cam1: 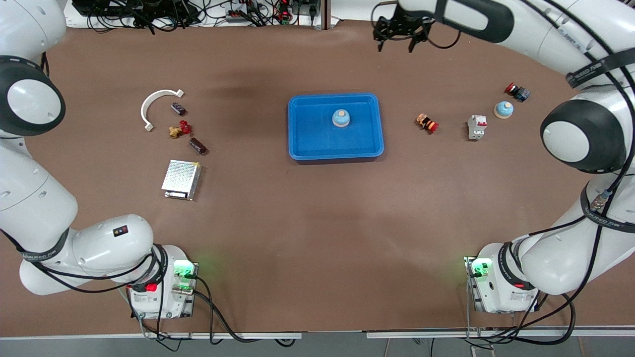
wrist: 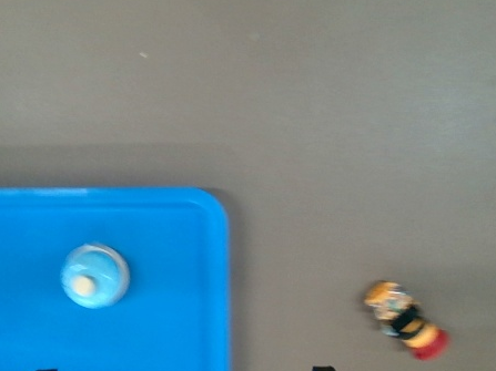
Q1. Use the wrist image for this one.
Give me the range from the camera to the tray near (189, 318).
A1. About 455 millimetres.

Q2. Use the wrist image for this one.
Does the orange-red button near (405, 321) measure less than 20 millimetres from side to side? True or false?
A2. false

